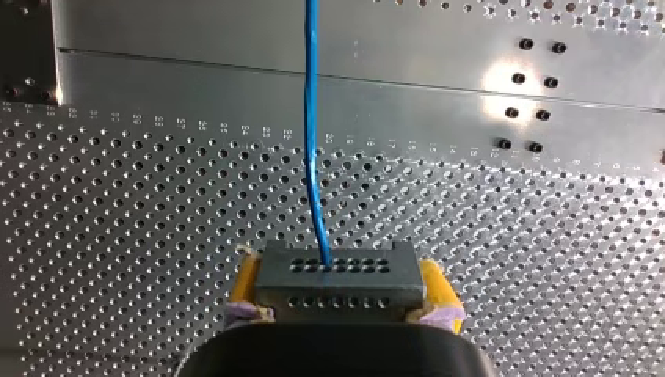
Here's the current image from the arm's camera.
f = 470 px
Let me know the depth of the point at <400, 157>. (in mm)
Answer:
458 mm.
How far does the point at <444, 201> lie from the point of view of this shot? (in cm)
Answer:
46.8 cm.
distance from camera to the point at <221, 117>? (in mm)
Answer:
441 mm.
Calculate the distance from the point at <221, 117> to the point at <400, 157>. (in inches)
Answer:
6.9 in.
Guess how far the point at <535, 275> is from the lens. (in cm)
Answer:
49.4 cm.
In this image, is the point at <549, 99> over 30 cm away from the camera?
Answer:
Yes.
